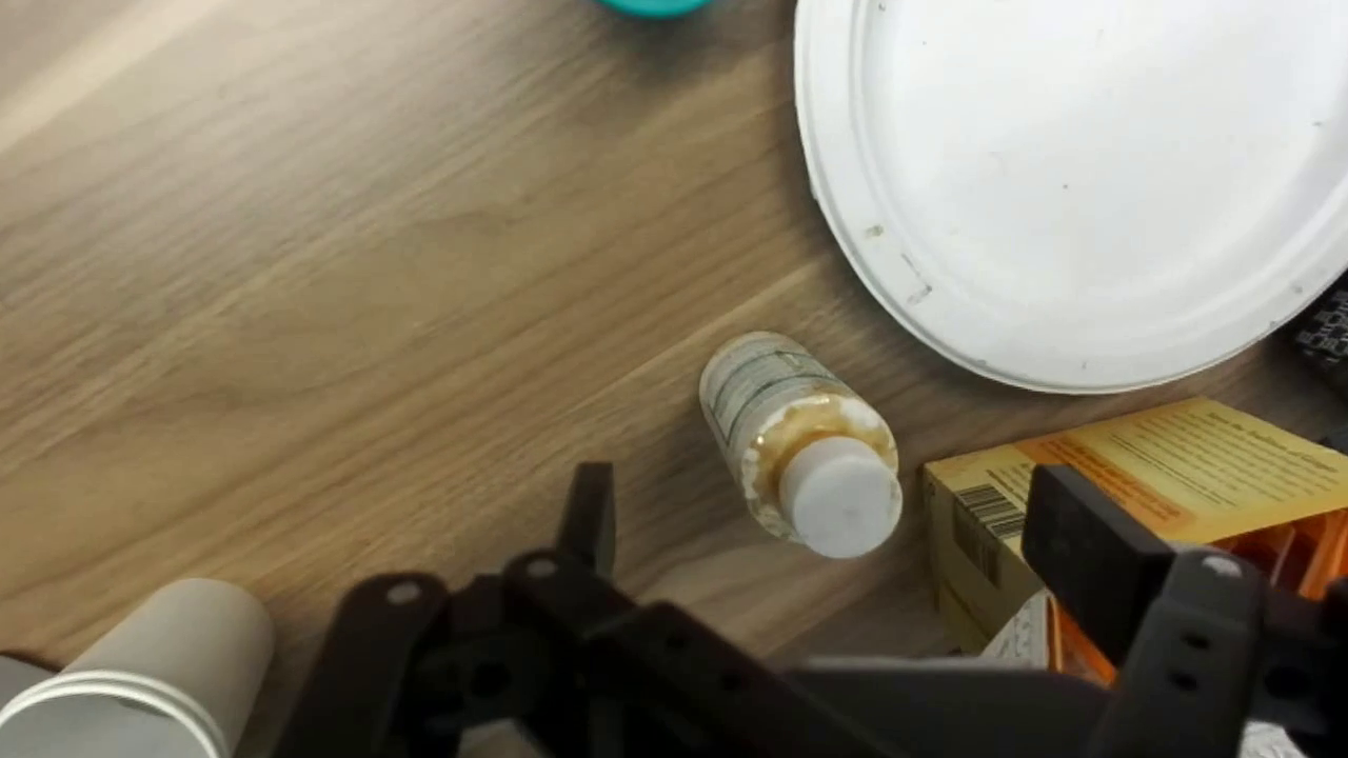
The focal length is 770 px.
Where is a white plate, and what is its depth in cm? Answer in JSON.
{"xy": [1078, 151], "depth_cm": 25.3}
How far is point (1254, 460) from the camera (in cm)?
24.2
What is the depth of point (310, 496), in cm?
25.8
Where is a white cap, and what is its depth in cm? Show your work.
Position in the image: (839, 482)
Endpoints: (796, 455), (883, 541)
Apparent span = sqrt((883 - 796)^2 + (541 - 455)^2) = 122 px
Physical span ≈ 2.8 cm
Distance from the camera = focal length * physical span / apparent span = 770 * 2.8 / 122 = 17.7 cm
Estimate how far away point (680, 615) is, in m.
0.097
